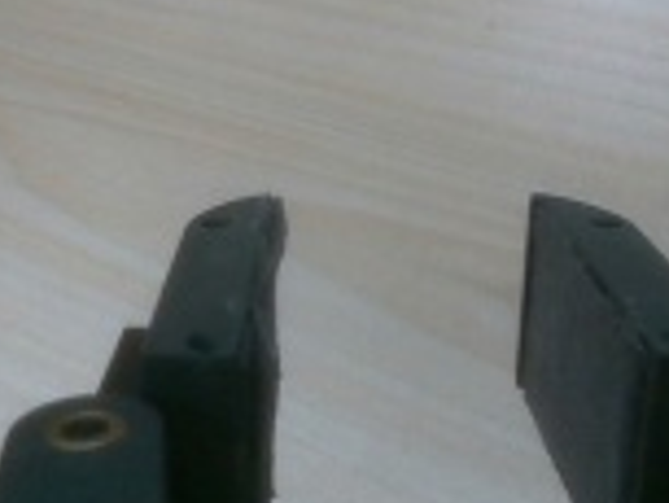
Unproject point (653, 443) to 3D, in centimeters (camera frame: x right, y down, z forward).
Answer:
(2.4, 1.5, 7.4)

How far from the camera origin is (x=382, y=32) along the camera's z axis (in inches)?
8.60

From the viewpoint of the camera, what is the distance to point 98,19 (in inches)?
9.26

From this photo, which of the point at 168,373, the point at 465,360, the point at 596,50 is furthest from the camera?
the point at 596,50

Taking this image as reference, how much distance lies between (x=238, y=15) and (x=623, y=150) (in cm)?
9.8

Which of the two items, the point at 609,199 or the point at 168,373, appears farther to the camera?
the point at 609,199

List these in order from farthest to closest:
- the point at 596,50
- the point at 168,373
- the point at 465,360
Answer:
the point at 596,50 → the point at 465,360 → the point at 168,373

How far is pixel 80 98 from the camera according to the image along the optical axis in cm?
21.8

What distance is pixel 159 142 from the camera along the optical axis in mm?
207

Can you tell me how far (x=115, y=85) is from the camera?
218 millimetres

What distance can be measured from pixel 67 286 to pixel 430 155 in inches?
3.06

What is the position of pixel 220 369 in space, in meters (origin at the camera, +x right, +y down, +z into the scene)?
(-0.009, 0.009, 0.072)

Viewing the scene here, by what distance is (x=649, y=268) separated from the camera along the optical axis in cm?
8.4

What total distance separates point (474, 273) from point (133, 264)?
0.218ft

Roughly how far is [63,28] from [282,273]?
0.099 metres

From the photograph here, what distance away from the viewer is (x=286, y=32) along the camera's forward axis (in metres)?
0.223

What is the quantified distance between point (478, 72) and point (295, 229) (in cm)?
5.5

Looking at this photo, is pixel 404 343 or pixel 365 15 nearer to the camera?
pixel 404 343

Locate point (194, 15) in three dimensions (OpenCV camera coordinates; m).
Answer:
(-0.035, -0.058, 0.232)

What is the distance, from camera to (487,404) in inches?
6.41

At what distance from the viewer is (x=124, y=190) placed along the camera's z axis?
200 mm

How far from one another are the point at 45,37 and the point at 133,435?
188mm
